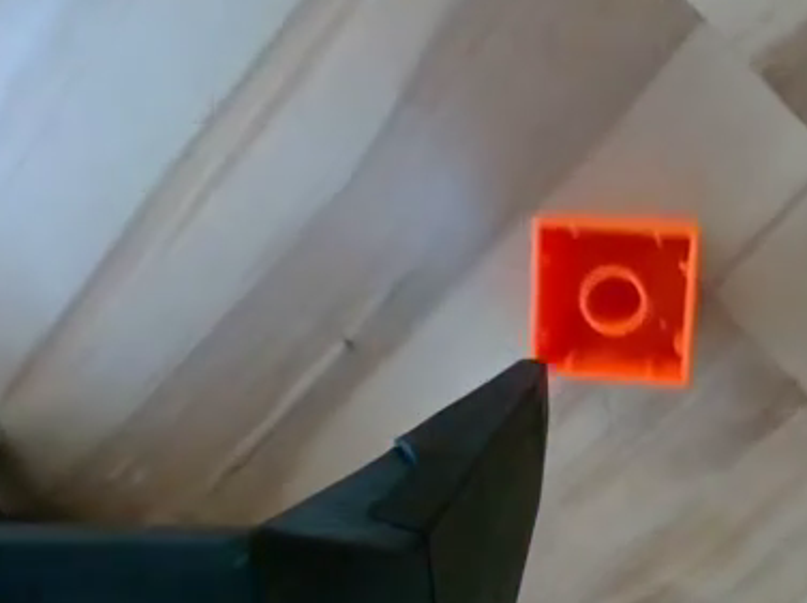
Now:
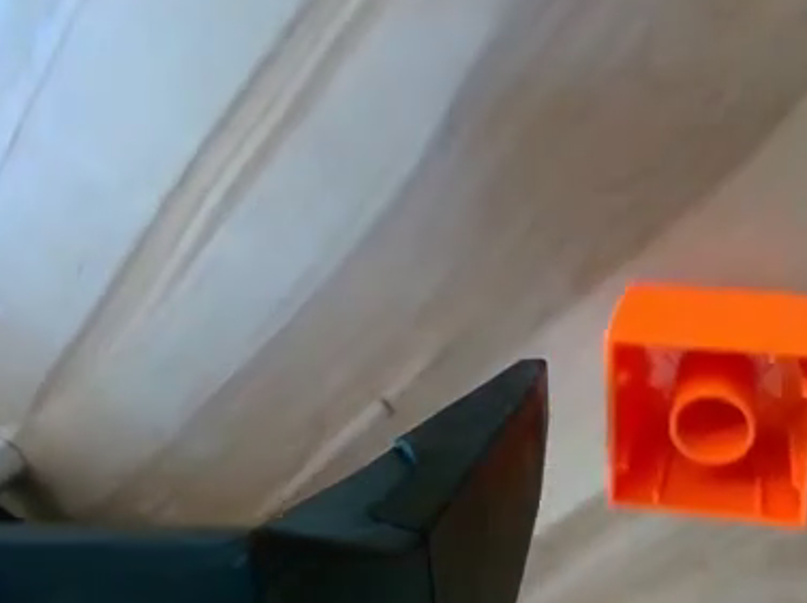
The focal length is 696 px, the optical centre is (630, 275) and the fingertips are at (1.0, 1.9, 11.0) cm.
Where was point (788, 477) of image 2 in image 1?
[672, 343]
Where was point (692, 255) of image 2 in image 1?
[589, 191]
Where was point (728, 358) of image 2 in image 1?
[626, 241]
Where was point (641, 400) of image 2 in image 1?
[559, 280]
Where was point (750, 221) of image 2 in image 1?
[631, 162]
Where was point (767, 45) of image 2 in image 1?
[636, 29]
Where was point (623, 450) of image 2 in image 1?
[545, 321]
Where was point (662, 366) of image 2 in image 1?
[576, 249]
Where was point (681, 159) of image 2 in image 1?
[577, 117]
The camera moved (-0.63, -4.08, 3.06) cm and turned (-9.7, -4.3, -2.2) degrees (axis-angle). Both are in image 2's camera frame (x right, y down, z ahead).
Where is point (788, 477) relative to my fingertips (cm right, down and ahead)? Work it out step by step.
Same point in image 1: (672, 343)
Lens distortion: small
With the camera's turn undone = (672, 343) rotated by (9.7, 4.3, 2.2) degrees = (724, 227)
Disparity in y = 227 - 477 = -250 px
Pixels from centre = 227 - 275 = -48 px
Depth = (focal length · move down - pixels from centre · move ahead) / disparity = (696 · (-4.08) - (-48) · 3.06) / (-250) = (-2839.68 - (-146.88)) / (-250) = -2692.8 / (-250) = 10.8 cm
Right of the camera = (x - centre x) · depth / focal length = (788 - 630) · 10.8 / 696 = 2.5 cm
Down from the camera = (y - centre y) · depth / focal length = (477 - 275) · 10.8 / 696 = 3.1 cm
Offset = (right, down, depth) - fingertips = (2.5, 3.1, 10.8) - (1.0, 1.9, 11.0) = (1.5, 1.2, -0.2) cm
Would closing now pinch that exact spot? maybe
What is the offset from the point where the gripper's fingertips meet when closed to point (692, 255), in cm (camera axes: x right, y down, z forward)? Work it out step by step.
Same point in image 1: (589, 191)
Lens distortion: small
With the camera's turn undone = (589, 191) rotated by (9.7, 4.3, 2.2) degrees = (647, 67)
Disparity in y = 67 - 255 = -188 px
Pixels from centre = 67 - 275 = -208 px
Depth = (focal length · move down - pixels from centre · move ahead) / disparity = (696 · (-4.08) - (-208) · 3.06) / (-188) = (-2839.68 - (-636.48)) / (-188) = -2203.2 / (-188) = 11.7 cm
Right of the camera = (x - centre x) · depth / focal length = (692 - 630) · 11.7 / 696 = 1.0 cm
Down from the camera = (y - centre y) · depth / focal length = (255 - 275) · 11.7 / 696 = -0.3 cm
Offset = (right, down, depth) - fingertips = (1.0, -0.3, 11.7) - (1.0, 1.9, 11.0) = (0.0, -2.2, 0.7) cm
Would closing now pinch that exact spot? no
